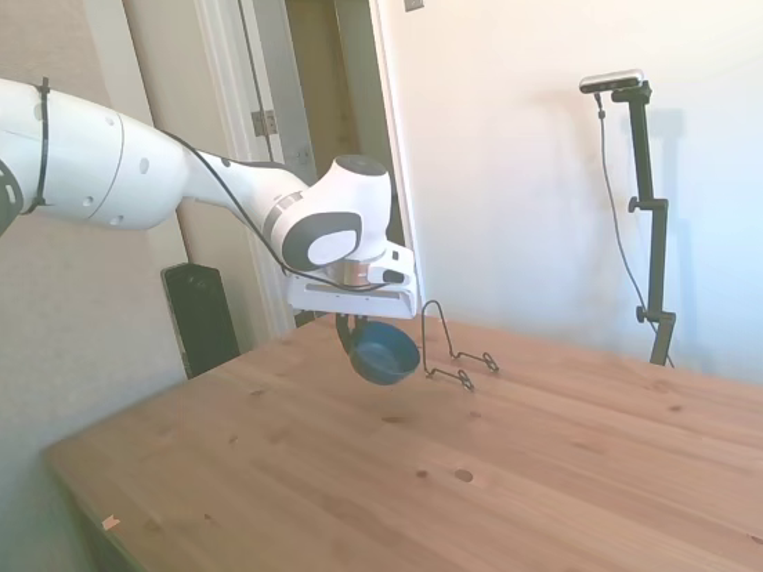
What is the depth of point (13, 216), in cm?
39.8
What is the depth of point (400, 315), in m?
0.843
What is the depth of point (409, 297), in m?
0.817
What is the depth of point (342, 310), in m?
0.837
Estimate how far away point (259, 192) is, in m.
0.701
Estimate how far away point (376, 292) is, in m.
0.821
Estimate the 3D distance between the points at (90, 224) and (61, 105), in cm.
10.6
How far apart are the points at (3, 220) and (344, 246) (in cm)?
36.7
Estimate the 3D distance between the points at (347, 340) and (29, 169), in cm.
53.5
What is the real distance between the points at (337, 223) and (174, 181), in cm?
20.6
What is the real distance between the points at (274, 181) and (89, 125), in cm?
26.5
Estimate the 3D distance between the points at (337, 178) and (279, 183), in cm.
8.0
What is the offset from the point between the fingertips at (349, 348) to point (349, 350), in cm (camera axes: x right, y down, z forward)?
0.2, -0.1, -1.4
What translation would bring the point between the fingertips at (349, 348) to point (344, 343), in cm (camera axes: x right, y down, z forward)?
-0.3, -1.4, -2.3
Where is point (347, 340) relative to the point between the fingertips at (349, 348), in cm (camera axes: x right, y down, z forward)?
0.2, -1.9, -2.6
